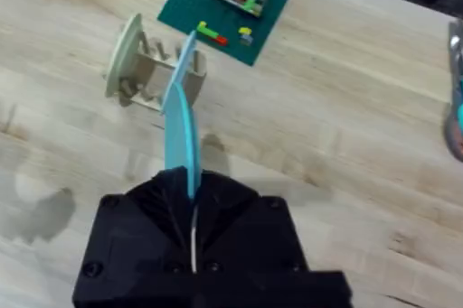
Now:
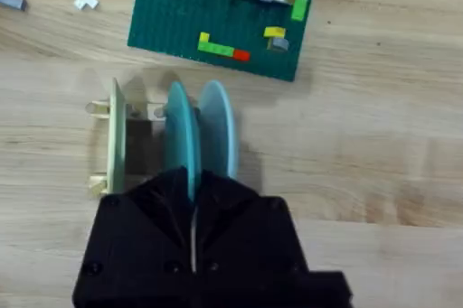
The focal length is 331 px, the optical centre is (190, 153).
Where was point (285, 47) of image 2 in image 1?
[249, 40]
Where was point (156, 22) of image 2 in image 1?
[178, 10]
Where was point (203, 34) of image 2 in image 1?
[202, 22]
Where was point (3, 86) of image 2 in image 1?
[77, 22]
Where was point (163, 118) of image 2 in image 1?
[165, 64]
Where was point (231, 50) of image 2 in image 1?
[216, 34]
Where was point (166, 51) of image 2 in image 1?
[178, 27]
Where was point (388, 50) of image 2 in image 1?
[320, 64]
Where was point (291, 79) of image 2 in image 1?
[251, 65]
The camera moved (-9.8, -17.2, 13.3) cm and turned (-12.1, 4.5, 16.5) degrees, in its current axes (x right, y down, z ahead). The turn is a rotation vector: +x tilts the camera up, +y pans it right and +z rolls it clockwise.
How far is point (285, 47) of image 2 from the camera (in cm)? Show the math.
In image 1: (249, 40)
Lens distortion: small
Without the rotation = (249, 40) rotated by (12.1, -4.5, -16.5) degrees = (179, -53)
Disparity in x = 179 − 285 = -106 px
Pixels from centre = 179 − 190 = -11 px
Depth = (focal length × move right − pixels from centre × move ahead) / disparity = (331 × (-9.8) − (-11) × 13.3) / (-106) = (-3243.8 − (-146.3)) / (-106) = -3097.5 / (-106) = 29.2 cm
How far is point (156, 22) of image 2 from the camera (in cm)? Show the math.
In image 1: (178, 10)
Lens distortion: small
Without the rotation = (178, 10) rotated by (12.1, -4.5, -16.5) degrees = (92, -69)
Disparity in y = -69 − 22 = -91 px
Pixels from centre = -69 − 153 = -222 px
Depth = (focal length × move down − pixels from centre × move ahead) / disparity = (331 × (-17.2) − (-222) × 13.3) / (-91) = (-5693.2 − (-2952.6)) / (-91) = -2740.6 / (-91) = 30.1 cm
